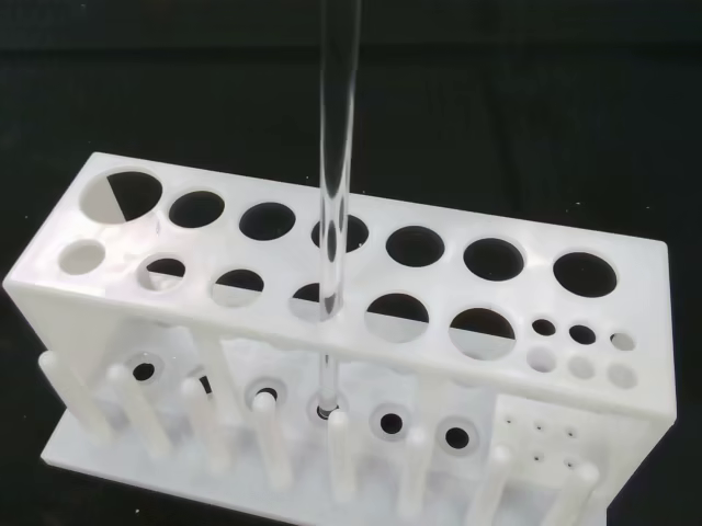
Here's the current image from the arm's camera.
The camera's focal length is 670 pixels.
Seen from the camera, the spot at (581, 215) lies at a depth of 0.369 metres.
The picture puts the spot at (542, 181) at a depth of 0.386 metres.
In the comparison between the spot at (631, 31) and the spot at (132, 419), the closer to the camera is the spot at (132, 419).
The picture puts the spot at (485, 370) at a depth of 0.208 metres.
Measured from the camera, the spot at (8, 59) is 0.466 metres away.
